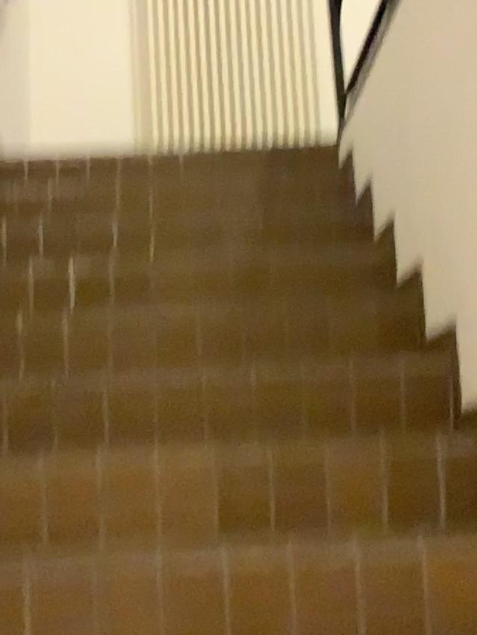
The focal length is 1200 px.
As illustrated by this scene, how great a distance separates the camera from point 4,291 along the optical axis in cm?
337

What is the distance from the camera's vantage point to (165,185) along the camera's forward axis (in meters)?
4.35

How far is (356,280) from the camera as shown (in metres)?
3.34

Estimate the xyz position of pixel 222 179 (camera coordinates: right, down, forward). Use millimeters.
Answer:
(-62, -505, 4365)

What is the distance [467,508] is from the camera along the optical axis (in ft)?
7.45

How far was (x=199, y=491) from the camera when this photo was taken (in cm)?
227

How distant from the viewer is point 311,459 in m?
2.38

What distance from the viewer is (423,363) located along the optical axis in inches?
108

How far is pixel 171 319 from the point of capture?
313cm

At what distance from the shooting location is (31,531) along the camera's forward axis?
213 centimetres
